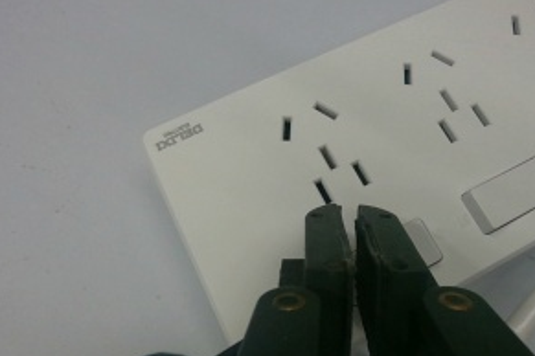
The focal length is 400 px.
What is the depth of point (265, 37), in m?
0.162
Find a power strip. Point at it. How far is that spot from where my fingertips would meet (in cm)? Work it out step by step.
Where the fingertips would meet: at (343, 239), depth: about 11.2 cm
Power strip: at (383, 98), depth: about 12.7 cm
Ahead = object depth - fingertip depth = 12.7 - 11.2 = 1.5 cm
Right of the fingertips: about 1.4 cm
Down from the fingertips: about -4.4 cm
Straight-line distance = sqrt(ahead^2 + right^2 + down^2) = sqrt(1.5^2 + 1.4^2 + (-4.4)^2) = 4.9 cm
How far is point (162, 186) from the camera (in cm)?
11.7
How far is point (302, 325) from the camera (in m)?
0.064
